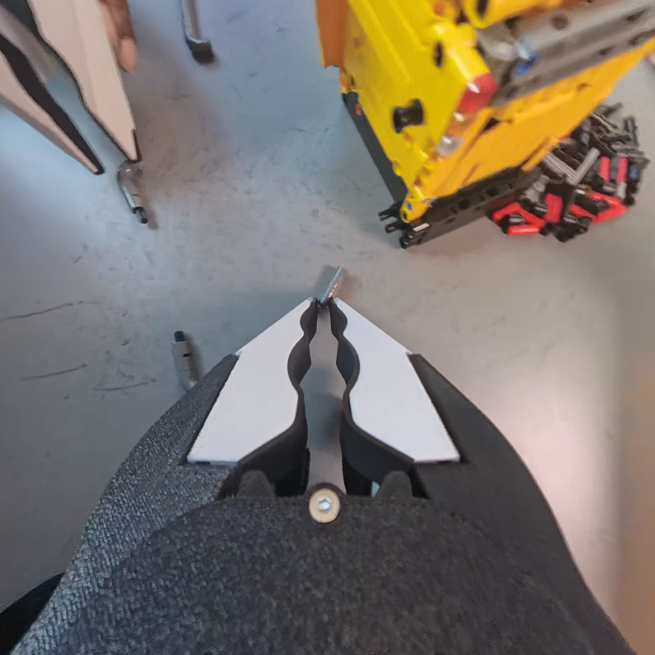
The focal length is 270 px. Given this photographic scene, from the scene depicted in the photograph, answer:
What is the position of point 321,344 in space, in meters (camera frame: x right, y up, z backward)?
(-0.004, -0.009, -0.155)

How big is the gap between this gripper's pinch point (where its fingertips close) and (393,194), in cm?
7.5

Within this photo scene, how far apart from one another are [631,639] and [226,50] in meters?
0.398

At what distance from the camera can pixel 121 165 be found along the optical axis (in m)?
0.165

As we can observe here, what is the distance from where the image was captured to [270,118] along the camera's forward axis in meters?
0.173

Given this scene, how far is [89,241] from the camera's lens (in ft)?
0.539

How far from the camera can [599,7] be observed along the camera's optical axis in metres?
0.068

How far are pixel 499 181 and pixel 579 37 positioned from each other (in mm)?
74

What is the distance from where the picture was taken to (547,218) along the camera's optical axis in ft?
0.515

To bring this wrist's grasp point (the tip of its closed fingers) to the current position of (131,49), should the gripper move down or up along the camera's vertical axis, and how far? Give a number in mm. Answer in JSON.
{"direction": "up", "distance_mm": 141}

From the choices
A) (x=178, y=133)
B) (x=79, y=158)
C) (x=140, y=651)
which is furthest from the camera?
(x=178, y=133)

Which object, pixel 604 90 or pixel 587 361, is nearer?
pixel 604 90

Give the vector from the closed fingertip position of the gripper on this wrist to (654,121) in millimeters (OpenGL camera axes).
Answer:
(199, 111, -15)

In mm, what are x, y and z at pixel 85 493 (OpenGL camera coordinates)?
(-129, -89, -147)

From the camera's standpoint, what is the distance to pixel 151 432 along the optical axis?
0.069m

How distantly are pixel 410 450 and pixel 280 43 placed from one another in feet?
0.813

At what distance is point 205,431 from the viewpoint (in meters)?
0.069

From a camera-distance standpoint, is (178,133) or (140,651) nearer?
(140,651)

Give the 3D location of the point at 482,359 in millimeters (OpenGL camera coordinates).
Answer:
(86, -18, -153)

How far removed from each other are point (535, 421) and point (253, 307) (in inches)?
6.58

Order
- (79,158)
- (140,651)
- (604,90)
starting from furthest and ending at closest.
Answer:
(79,158) → (604,90) → (140,651)

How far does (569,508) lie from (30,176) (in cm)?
36.2

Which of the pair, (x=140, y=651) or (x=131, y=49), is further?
(x=131, y=49)

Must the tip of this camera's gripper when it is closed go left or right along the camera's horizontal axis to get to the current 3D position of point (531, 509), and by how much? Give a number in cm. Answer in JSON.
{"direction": "right", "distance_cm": 4.1}

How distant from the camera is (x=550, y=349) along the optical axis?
0.153 metres

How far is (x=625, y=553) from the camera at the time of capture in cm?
13.9

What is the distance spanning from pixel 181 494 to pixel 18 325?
18.3cm
